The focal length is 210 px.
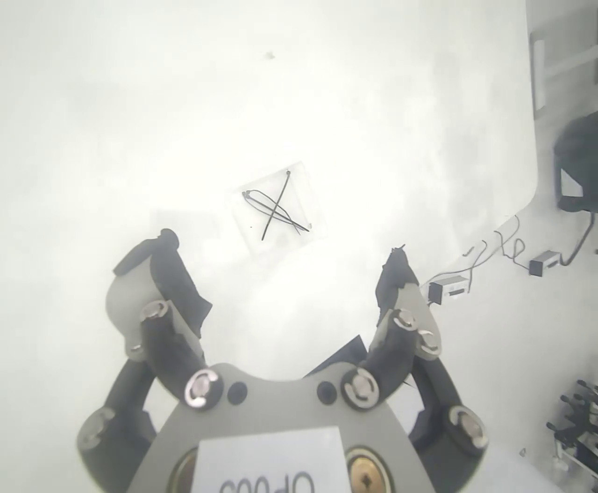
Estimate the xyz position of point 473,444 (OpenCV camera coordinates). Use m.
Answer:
(0.053, 0.057, 0.060)

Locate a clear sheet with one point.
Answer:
[300, 197]

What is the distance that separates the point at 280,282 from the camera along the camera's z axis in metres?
0.291

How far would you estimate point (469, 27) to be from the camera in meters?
0.327

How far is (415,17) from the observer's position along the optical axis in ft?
0.969

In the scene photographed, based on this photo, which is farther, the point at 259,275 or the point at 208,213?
the point at 259,275

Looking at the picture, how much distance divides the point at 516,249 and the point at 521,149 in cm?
167.4

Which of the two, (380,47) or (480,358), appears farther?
(480,358)

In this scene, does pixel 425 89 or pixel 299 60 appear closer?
pixel 299 60

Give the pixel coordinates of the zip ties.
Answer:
(274,210)

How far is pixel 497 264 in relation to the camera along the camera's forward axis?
1.492 meters

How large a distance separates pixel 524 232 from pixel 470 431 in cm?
224.8

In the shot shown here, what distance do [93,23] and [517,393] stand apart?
10.508 ft

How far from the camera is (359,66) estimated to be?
0.281 m

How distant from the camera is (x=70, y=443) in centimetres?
23.5

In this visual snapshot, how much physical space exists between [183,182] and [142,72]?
110 mm

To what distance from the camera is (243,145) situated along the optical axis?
250mm

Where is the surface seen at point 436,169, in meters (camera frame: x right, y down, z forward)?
(0.251, -0.128, 0.352)

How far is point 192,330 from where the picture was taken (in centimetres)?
8.3
